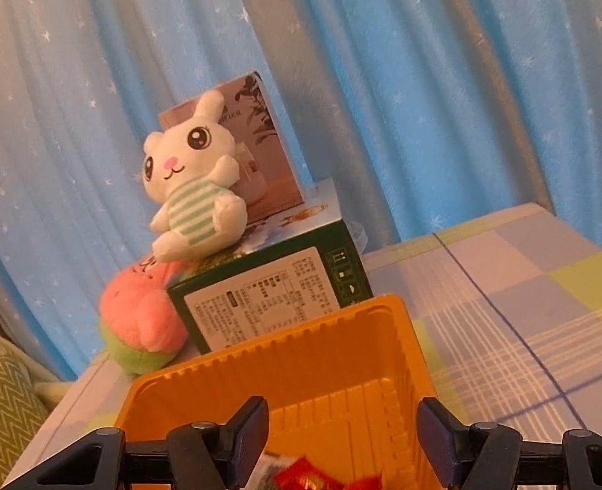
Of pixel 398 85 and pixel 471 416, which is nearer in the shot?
pixel 471 416

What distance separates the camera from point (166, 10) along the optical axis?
0.698 meters

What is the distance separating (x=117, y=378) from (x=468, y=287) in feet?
1.676

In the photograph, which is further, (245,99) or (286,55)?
(286,55)

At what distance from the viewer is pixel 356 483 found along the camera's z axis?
239 mm

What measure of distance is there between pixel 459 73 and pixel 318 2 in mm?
245

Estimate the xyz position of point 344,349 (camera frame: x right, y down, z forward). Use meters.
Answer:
(0.037, 0.088, 0.358)

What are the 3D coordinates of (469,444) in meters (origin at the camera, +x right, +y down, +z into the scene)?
(0.039, 0.046, 0.088)

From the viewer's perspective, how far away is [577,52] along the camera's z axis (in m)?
0.552

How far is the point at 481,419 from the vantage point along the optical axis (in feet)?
0.918

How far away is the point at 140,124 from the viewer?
84.1cm

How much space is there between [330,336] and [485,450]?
28.6cm

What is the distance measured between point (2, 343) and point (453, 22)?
154.1 centimetres

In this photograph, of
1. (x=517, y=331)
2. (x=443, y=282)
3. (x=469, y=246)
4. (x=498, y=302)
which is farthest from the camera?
(x=469, y=246)

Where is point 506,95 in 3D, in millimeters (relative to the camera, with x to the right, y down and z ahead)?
(287, -224, 548)

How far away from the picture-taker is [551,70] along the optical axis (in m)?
0.567

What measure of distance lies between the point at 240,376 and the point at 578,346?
0.297 metres

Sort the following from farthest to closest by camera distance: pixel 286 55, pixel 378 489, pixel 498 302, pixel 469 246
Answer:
pixel 286 55 > pixel 469 246 > pixel 498 302 > pixel 378 489

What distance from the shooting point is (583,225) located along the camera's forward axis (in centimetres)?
66.3

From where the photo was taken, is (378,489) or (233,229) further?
(233,229)

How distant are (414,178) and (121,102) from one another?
603mm

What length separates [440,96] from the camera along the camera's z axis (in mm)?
666

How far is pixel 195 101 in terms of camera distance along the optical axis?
1.704ft
